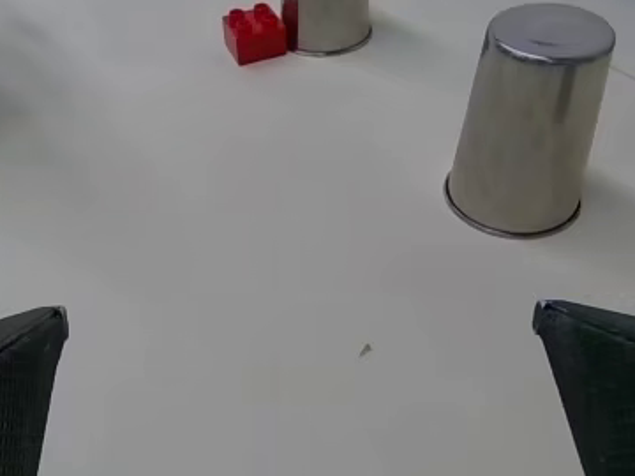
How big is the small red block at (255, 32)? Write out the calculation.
True span ≈ 3.5 cm
Opposite edges: (226, 40), (283, 26)
Span in pixels = √((283 - 226)² + (40 - 26)²) = 59 px
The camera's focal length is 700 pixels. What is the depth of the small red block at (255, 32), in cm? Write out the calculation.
Distance from the camera = focal length × true span / span in pixels = 700 × 3.5 / 59 = 41.5 cm
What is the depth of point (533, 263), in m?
0.29
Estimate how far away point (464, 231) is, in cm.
31.0
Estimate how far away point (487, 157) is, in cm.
29.3
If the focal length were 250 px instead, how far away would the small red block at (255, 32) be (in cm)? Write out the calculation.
Distance from the camera = focal length × true span / span in pixels = 250 × 3.5 / 59 = 14.8 cm
